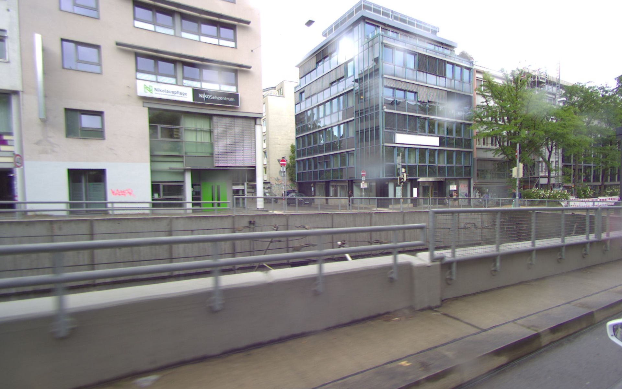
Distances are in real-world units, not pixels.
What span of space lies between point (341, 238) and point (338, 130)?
24.8 metres

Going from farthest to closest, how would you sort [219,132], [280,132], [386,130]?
[280,132] → [386,130] → [219,132]

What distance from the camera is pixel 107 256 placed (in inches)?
354

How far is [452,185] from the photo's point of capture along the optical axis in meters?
36.5

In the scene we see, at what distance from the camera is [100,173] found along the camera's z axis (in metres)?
20.0

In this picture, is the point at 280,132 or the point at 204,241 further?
the point at 280,132

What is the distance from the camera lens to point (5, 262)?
792 centimetres

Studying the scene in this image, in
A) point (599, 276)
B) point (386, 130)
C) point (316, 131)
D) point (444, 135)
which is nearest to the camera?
point (599, 276)

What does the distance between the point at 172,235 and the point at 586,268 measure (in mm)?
10197

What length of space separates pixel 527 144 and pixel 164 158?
33.7 m

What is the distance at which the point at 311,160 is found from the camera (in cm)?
4170

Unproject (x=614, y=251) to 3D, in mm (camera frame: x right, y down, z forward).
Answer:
(6742, 1179, 7133)

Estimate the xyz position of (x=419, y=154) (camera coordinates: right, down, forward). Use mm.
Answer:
(13575, -5257, 40874)

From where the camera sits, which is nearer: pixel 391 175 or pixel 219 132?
pixel 219 132

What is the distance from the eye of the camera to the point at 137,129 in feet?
64.3

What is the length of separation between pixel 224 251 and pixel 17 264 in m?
5.17

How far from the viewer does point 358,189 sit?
35752 millimetres

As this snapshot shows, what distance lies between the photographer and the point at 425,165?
3365 centimetres

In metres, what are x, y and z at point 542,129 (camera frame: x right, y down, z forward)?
(23.49, -6.62, 32.73)

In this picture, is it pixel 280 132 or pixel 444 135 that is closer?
pixel 444 135

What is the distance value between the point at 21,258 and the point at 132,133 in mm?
13057

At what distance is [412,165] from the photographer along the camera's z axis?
3245 cm

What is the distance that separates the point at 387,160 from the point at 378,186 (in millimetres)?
2534
